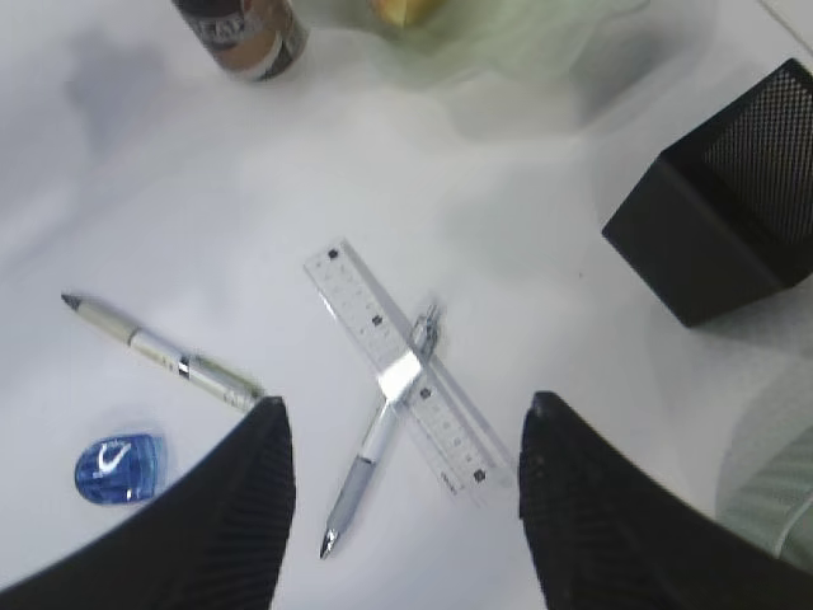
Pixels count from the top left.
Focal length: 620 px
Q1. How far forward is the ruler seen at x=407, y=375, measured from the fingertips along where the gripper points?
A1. 0.189 metres

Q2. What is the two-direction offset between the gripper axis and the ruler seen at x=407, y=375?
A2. 0.006 metres to the right, 0.115 metres down

